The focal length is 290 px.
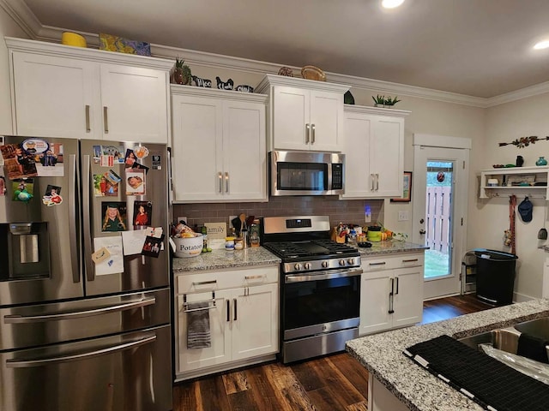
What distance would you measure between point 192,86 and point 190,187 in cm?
87

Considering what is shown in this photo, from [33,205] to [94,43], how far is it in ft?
5.25

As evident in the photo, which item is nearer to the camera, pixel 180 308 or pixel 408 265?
pixel 180 308

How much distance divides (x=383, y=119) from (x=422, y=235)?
173 cm

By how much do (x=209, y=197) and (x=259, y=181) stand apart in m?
0.48

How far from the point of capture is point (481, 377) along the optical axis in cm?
84

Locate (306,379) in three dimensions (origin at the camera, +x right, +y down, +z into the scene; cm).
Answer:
(26, 139, 230)

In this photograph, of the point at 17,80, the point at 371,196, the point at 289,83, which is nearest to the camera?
the point at 17,80

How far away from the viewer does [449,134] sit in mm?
3938

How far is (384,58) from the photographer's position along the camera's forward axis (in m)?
2.82

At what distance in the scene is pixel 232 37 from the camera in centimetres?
242

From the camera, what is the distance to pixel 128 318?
1.82 m

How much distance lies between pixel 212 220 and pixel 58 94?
4.95 feet

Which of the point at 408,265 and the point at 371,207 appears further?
the point at 371,207

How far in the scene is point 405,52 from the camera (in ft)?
8.81

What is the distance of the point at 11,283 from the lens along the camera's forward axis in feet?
5.20

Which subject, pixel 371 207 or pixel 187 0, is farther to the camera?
pixel 371 207

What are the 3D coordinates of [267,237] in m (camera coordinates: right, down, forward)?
(-0.07, 0.33, 2.93)

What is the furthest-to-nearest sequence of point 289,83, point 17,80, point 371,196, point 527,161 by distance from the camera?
point 527,161 → point 371,196 → point 289,83 → point 17,80

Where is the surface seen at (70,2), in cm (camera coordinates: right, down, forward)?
(-139, -139, 196)

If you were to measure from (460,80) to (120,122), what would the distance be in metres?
3.69

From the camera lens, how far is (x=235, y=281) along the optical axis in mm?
2285

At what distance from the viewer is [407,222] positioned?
3732 millimetres
